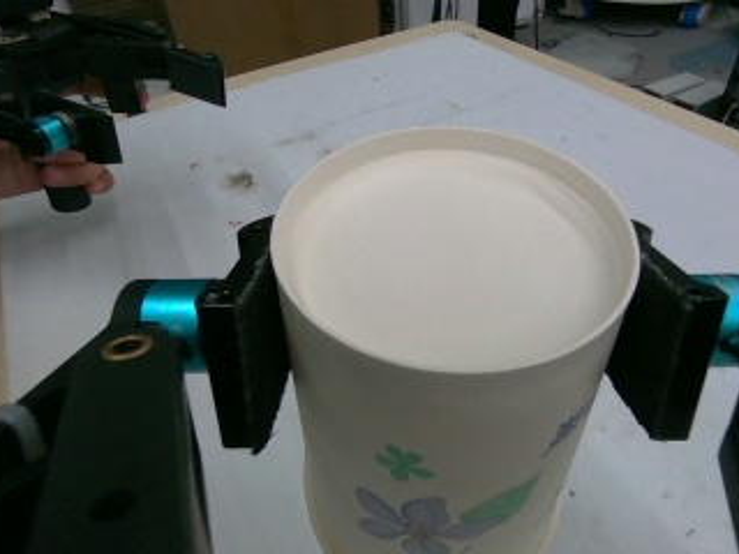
Query: For the log: distance between the spot at pixel (590,529) and the spot at pixel (654,91)? Use mm.
Result: The distance is about 1725 mm.
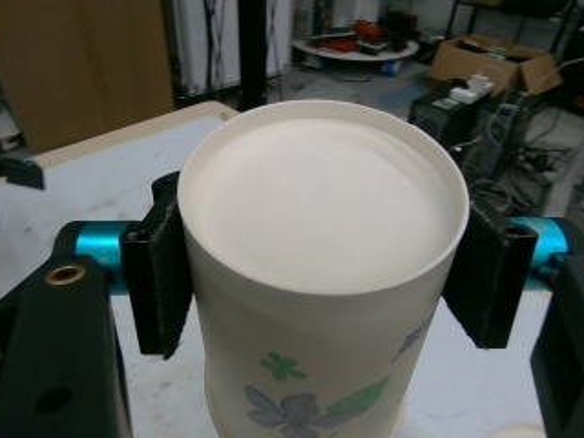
Query: For the log: distance between the spot at pixel (566,117) and the spot at pixel (358,103)? Use mm.
Result: The distance is about 1207 mm.
